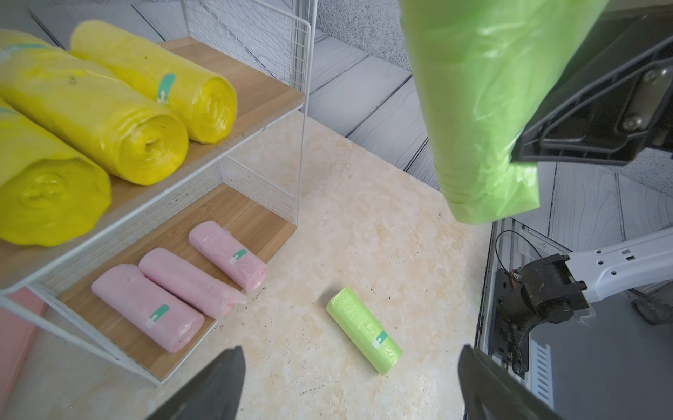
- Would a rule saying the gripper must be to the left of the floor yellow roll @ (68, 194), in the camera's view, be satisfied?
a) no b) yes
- a
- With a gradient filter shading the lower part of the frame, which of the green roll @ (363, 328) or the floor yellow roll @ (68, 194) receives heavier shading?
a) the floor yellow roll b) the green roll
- b
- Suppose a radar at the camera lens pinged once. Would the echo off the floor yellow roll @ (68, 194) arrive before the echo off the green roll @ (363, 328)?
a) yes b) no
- a
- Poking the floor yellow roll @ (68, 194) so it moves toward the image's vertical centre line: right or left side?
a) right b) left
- b
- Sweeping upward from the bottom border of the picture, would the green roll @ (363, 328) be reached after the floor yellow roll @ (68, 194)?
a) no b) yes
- a
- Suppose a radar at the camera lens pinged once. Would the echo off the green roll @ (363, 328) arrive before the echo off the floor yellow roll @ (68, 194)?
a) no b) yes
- a
